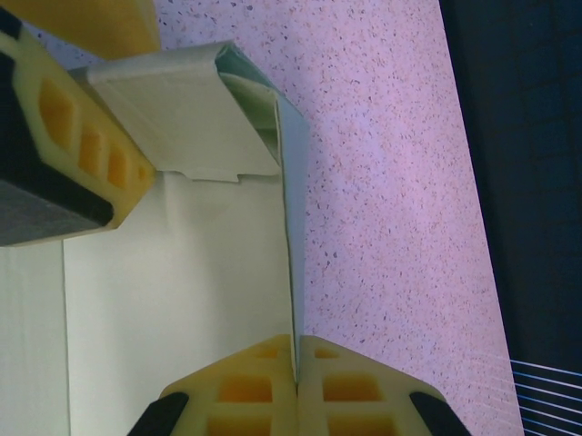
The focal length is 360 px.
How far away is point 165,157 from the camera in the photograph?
0.116m

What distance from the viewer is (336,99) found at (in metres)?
0.265

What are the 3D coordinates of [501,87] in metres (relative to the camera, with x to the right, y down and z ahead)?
(0.229, -0.147, 0.387)

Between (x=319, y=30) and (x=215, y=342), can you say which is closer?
(x=215, y=342)

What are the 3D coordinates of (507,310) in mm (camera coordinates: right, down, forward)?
(282, 116, 462)

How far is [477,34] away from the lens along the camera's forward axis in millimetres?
386

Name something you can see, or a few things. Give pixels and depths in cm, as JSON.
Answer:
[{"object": "paper box", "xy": [183, 301], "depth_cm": 15.4}]

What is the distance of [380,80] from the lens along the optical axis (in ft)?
0.997

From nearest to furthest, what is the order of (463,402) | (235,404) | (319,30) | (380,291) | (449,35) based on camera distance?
(235,404) < (319,30) < (380,291) < (463,402) < (449,35)

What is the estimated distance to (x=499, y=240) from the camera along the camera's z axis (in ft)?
1.445

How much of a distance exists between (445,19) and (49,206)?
45.3 centimetres

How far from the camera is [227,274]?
150mm

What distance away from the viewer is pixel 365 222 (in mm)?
279

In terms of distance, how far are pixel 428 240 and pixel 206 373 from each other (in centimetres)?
30.8

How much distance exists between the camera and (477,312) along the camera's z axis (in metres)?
0.403

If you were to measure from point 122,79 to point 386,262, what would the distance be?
254mm

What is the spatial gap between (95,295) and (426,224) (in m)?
0.285

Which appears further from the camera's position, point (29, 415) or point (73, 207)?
point (29, 415)
